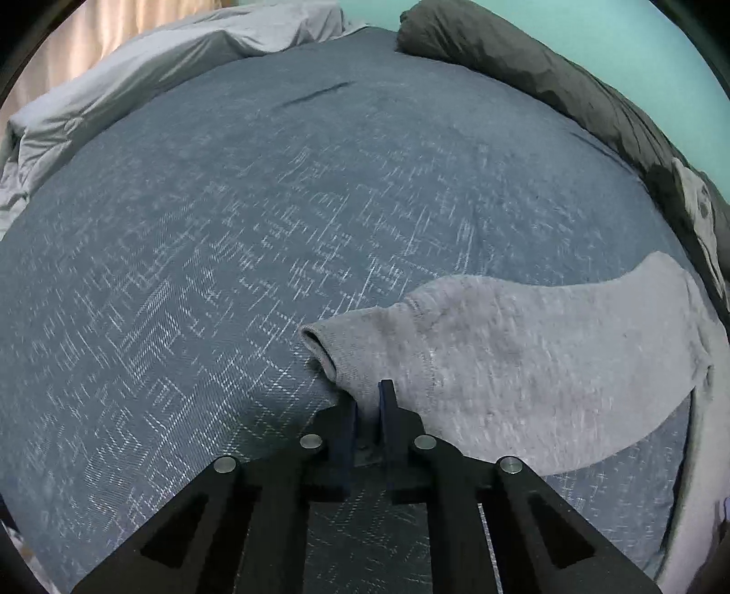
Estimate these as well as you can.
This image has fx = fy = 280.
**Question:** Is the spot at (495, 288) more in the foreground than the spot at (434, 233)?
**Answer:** yep

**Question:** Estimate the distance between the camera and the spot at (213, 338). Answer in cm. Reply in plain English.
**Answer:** From where the picture was taken, the spot at (213, 338) is about 12.3 cm away.

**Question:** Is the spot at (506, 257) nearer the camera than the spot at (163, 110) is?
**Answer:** yep

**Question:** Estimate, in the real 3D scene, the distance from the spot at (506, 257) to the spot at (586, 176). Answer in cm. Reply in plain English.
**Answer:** The spot at (506, 257) and the spot at (586, 176) are 32.6 cm apart.

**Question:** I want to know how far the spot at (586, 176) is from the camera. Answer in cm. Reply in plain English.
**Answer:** From the viewpoint of this photo, the spot at (586, 176) is 29.8 cm away.

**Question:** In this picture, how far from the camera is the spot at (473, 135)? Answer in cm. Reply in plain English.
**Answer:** Relative to the camera, the spot at (473, 135) sits at a depth of 27.2 cm.

